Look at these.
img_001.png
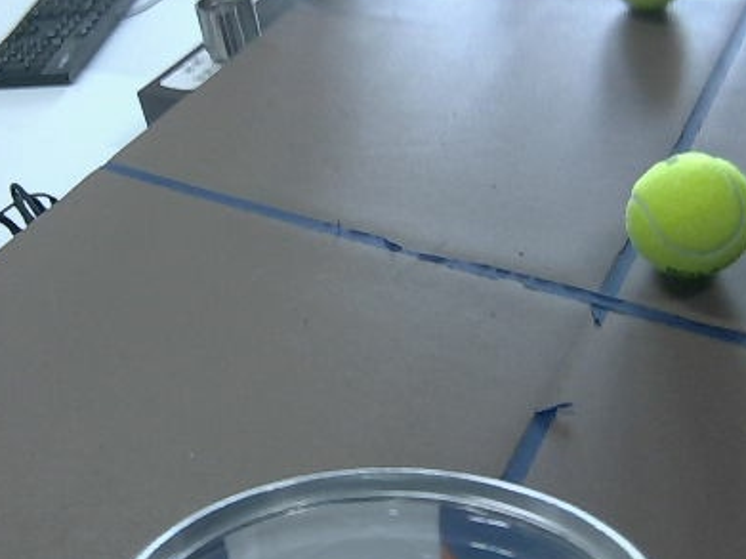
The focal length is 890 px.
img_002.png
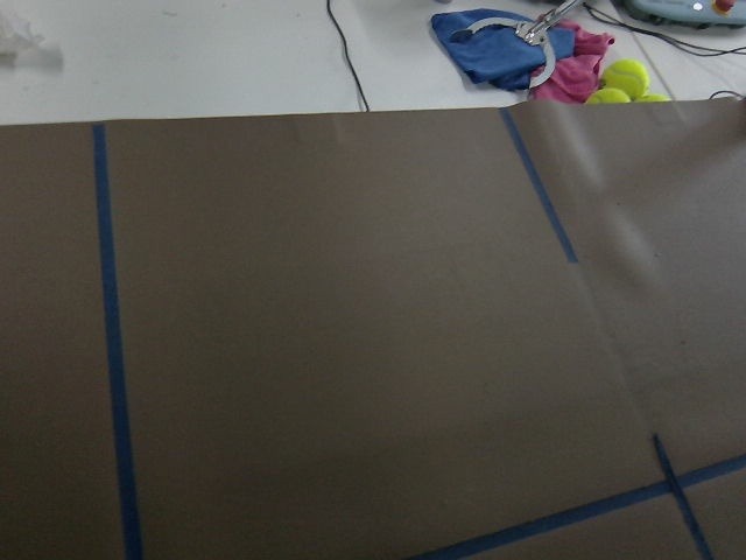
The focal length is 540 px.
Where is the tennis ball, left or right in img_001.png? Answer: right
